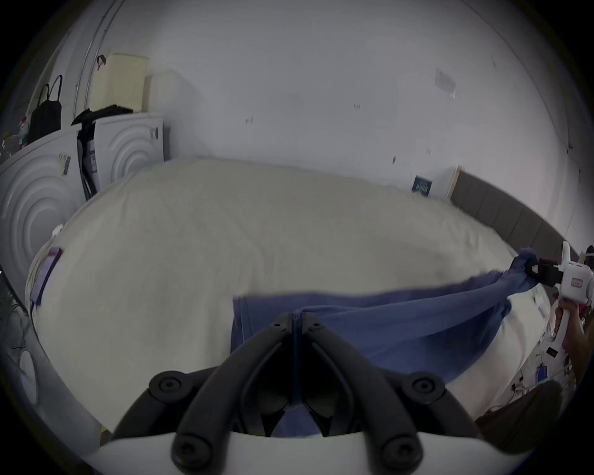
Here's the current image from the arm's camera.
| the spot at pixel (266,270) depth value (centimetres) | 25.1 |
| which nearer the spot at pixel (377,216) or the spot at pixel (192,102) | spot at pixel (377,216) |
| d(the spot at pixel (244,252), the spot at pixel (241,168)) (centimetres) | 62.2 |
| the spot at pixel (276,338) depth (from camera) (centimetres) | 7.9 |
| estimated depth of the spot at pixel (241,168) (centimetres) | 75.5 |
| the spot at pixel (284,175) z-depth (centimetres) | 71.6 |
